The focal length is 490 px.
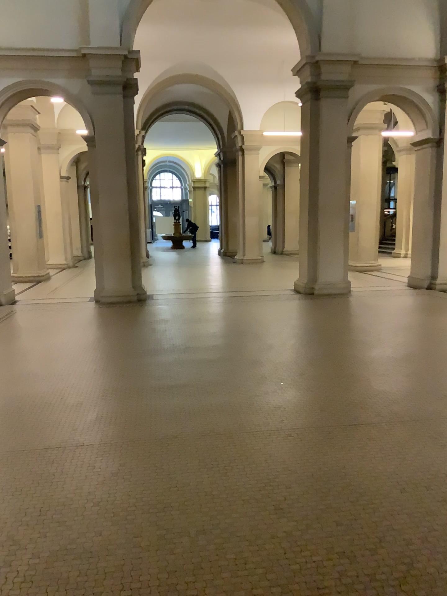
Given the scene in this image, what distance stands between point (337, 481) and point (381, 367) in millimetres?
2186

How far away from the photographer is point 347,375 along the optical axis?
474 cm

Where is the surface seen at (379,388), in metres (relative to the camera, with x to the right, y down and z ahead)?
(1.39, 0.86, 4.38)

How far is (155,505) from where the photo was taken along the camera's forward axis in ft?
8.84

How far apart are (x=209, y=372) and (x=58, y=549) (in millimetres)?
2649

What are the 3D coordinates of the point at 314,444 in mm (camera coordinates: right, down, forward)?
(631, 1054, 3398)

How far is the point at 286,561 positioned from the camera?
2.26 meters

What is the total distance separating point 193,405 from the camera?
4.13m

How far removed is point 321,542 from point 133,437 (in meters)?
1.62

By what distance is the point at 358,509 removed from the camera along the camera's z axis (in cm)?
262

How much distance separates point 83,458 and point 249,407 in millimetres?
1415

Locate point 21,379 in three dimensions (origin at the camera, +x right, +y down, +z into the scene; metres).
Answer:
(-1.93, 0.84, 4.74)

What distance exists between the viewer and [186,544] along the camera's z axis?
237cm

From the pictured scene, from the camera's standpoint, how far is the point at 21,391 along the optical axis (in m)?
4.45

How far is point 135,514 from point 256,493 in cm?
68

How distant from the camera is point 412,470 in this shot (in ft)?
9.91

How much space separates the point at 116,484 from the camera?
2.91 m
